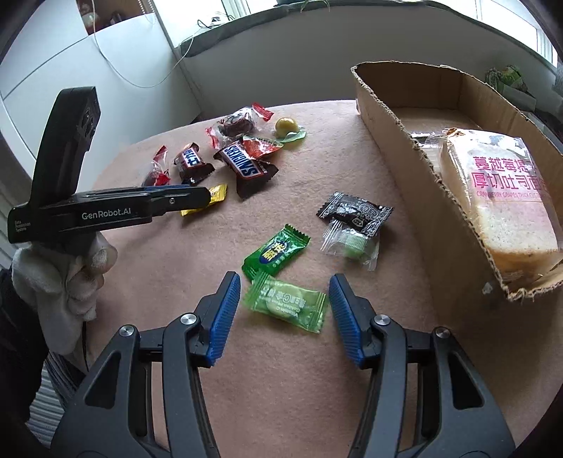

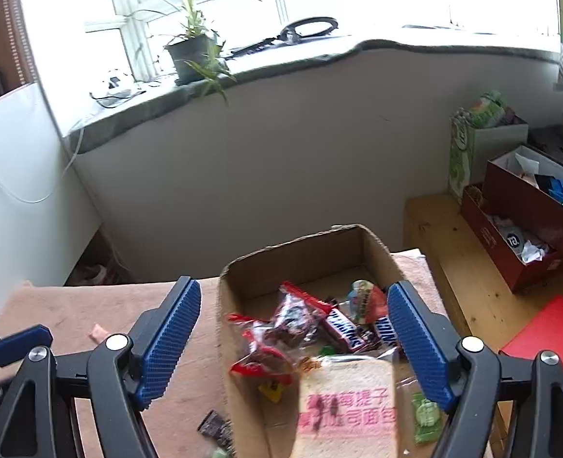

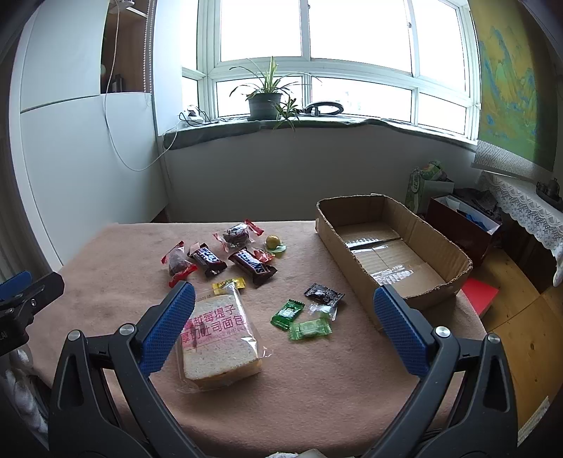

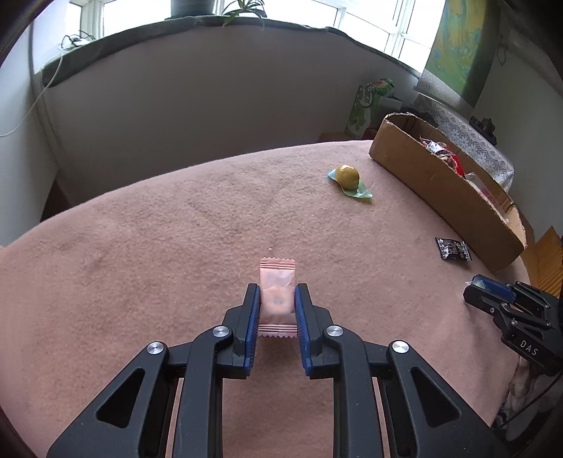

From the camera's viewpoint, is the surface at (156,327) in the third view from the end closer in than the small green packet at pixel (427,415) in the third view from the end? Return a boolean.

true

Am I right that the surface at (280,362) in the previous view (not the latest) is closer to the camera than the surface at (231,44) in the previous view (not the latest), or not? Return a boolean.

true

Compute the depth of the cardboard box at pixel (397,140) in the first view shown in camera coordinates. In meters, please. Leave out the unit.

0.112

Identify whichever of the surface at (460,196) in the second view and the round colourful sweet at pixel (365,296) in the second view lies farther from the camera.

surface at (460,196) in the second view

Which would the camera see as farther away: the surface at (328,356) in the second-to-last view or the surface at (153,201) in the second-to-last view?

surface at (153,201) in the second-to-last view

